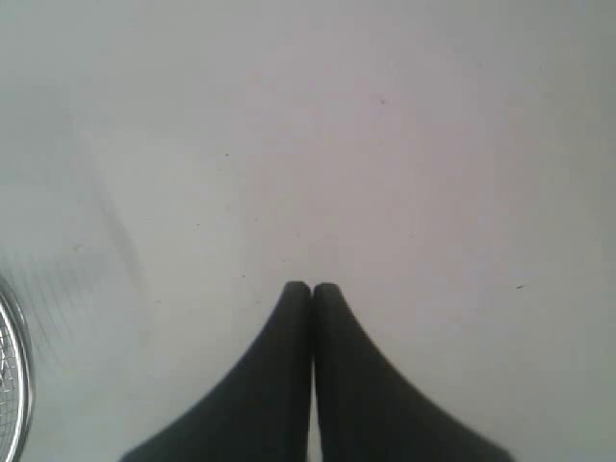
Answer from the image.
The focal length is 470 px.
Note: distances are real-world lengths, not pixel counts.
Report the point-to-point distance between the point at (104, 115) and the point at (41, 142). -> Roughly 0.042 m.
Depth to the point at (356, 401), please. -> Roughly 0.070 m.
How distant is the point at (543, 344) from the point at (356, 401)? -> Roughly 0.286 m.
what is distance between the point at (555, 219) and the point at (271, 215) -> Roughly 0.184 m.
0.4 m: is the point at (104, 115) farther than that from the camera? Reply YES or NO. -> NO.
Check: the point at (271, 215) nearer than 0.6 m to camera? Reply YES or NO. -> YES.
